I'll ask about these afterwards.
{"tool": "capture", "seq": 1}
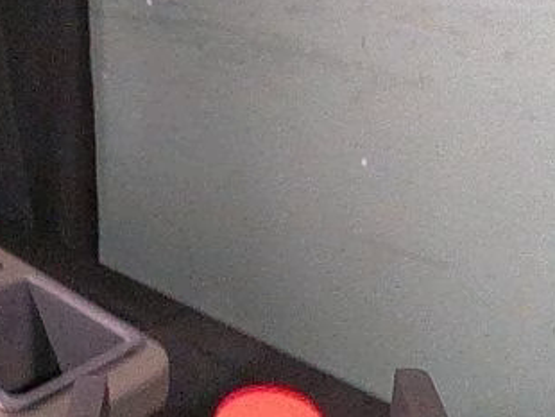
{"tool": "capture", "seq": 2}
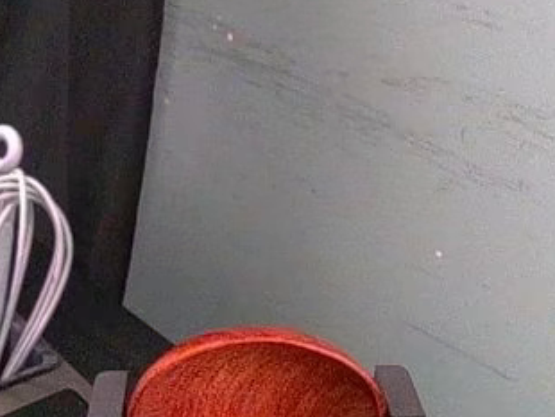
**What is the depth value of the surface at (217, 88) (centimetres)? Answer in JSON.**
{"estimate_cm": 87.7}

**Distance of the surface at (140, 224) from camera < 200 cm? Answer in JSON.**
{"estimate": true}

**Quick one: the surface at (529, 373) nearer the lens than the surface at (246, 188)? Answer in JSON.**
{"estimate": true}

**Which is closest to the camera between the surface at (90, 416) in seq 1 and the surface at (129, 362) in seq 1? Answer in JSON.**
{"estimate": "surface at (90, 416) in seq 1"}

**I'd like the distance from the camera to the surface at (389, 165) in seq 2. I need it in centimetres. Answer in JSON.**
{"estimate_cm": 76.3}

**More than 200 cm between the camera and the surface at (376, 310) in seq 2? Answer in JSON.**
{"estimate": false}

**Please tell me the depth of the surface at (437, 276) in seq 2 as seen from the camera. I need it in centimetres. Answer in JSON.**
{"estimate_cm": 76.0}

